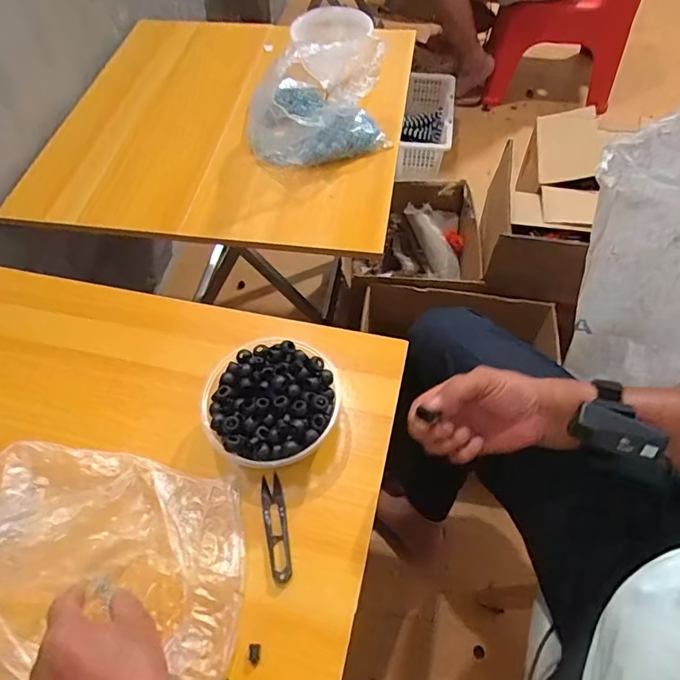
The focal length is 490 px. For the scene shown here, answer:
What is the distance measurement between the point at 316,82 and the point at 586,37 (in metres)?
1.19

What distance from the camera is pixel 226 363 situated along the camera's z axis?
1.771ft

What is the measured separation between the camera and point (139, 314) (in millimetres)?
632

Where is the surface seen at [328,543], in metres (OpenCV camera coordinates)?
(-0.012, 0.200, 0.480)

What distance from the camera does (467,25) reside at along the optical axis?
133.9 centimetres

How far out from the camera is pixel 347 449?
21.01 inches

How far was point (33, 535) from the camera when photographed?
1.401 feet

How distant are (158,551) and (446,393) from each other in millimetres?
318

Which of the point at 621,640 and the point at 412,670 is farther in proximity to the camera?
the point at 412,670

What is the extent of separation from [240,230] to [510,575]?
2.426 feet

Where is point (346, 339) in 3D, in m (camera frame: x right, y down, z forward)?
(0.008, -0.001, 0.594)

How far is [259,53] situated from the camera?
946 mm

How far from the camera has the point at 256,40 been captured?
95.3 cm

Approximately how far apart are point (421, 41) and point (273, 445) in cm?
190.6

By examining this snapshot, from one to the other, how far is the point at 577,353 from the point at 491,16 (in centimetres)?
137.1

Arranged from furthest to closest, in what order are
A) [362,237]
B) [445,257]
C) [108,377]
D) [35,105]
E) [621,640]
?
1. [445,257]
2. [35,105]
3. [362,237]
4. [108,377]
5. [621,640]

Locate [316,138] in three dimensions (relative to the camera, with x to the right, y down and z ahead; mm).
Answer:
(-36, -308, 746)

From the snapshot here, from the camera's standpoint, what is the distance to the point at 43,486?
0.49 m

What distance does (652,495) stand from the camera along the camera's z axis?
1.562 feet

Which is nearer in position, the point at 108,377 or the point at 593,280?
the point at 108,377

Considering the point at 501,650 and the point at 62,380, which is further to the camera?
the point at 501,650

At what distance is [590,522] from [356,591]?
256 millimetres

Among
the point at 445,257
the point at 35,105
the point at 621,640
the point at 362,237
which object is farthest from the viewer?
the point at 445,257
